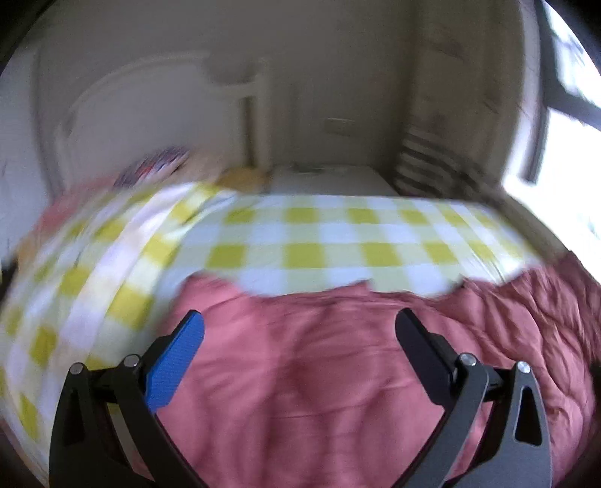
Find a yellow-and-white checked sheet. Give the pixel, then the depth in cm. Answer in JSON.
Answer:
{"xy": [301, 240], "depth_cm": 36.1}

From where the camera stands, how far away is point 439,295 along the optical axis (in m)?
0.27

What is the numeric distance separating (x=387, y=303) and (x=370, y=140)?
3.558ft

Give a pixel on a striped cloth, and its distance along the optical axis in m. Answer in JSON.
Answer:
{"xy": [425, 161], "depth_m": 0.818}

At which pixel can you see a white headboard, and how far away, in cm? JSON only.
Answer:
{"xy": [150, 112], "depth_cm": 87.2}

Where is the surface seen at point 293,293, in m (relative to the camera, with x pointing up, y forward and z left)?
(-0.054, 0.268, 0.005)

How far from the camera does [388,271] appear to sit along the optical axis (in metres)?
0.31

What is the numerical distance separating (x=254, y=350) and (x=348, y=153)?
113.1 centimetres

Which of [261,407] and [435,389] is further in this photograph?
[261,407]

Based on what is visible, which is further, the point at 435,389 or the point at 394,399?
the point at 394,399

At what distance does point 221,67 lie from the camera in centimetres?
81.0

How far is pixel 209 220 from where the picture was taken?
1.341 ft

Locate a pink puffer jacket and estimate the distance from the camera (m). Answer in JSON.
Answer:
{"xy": [319, 356], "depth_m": 0.184}

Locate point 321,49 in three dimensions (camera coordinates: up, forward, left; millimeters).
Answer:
(932, 792, -111)

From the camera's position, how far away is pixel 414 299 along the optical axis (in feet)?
0.81

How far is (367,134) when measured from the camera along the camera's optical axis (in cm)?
105.7

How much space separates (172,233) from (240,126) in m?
0.85

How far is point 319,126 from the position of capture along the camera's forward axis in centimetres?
102.8

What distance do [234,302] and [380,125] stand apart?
3.823 feet

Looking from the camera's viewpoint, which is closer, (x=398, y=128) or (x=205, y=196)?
(x=205, y=196)

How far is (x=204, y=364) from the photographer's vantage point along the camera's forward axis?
17.3cm
